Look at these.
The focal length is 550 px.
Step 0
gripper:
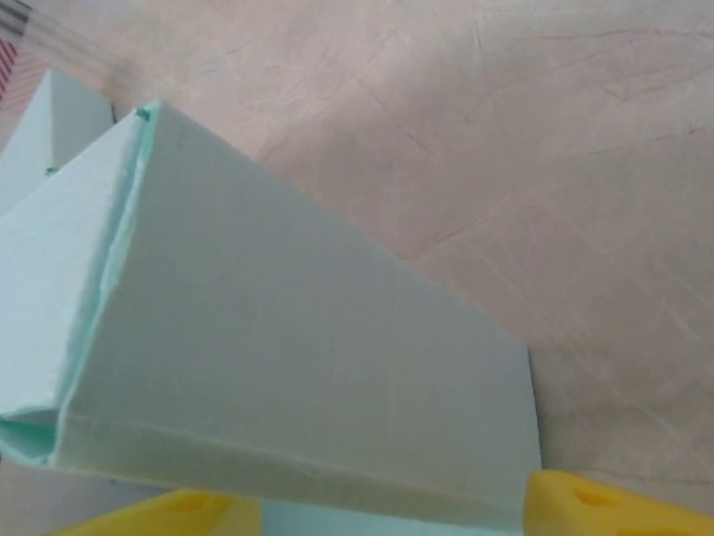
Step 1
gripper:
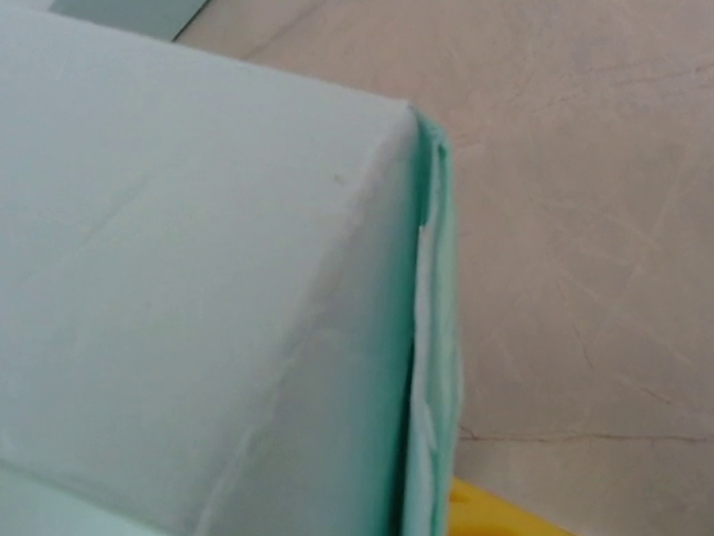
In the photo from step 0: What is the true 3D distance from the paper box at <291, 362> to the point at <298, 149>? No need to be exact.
Approximately 6 inches.

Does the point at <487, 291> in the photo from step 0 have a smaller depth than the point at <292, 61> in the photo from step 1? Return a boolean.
True

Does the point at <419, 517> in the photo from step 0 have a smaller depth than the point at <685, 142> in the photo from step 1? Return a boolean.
True

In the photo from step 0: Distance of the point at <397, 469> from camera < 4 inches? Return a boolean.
True

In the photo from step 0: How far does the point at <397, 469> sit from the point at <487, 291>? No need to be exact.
Approximately 3 inches.

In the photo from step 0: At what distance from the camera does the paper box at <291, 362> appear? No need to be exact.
Approximately 3 inches.

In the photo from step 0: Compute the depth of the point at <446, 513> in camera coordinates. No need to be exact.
Approximately 4 inches.

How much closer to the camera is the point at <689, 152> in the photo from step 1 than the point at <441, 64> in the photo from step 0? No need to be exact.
2 inches.

